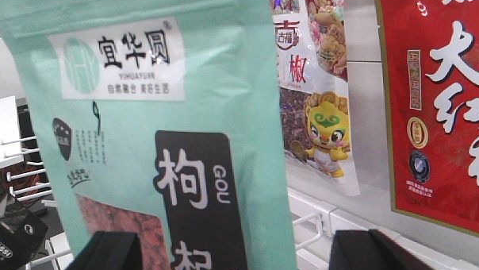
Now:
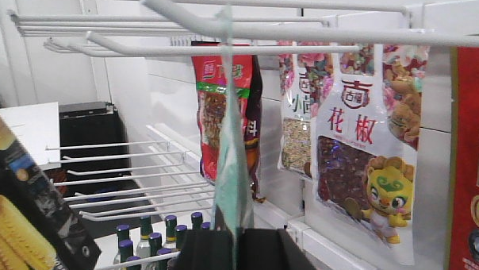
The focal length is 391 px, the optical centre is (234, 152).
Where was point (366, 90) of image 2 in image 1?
[295, 29]
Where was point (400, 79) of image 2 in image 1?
[322, 11]
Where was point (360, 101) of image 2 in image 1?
[290, 40]
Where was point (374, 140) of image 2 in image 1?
[307, 79]
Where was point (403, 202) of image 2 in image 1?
[341, 135]
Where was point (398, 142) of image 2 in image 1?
[329, 76]
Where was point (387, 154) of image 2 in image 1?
[320, 90]
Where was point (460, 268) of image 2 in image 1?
[405, 191]
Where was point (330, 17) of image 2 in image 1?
out of view
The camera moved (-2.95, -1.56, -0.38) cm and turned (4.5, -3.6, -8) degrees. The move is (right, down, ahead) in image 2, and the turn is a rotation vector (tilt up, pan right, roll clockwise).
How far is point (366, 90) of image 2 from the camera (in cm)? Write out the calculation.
Same point in image 1: (295, 29)
Lens distortion: small
Corrected for the turn = (295, 29) rotated by (-4.5, 3.6, 8) degrees = (333, 72)
Parallax in x = 333 - 366 = -33 px
Pixels from centre = 333 - 234 = 99 px
Depth = (focal length * move right - pixels from centre * move ahead) / parallax = (391 * (-2.95) - 99 * (-0.38)) / (-33) = (-1153.45 - (-37.62)) / (-33) = -1115.83 / (-33) = 33.8 cm
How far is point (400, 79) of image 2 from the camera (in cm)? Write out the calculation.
Same point in image 1: (322, 11)
Lens distortion: small
Corrected for the turn = (322, 11) rotated by (-4.5, 3.6, 8) degrees = (362, 58)
Parallax in x = 362 - 400 = -38 px
Pixels from centre = 362 - 234 = 128 px
Depth = (focal length * move right - pixels from centre * move ahead) / parallax = (391 * (-2.95) - 128 * (-0.38)) / (-38) = (-1153.45 - (-48.64)) / (-38) = -1104.81 / (-38) = 29.1 cm
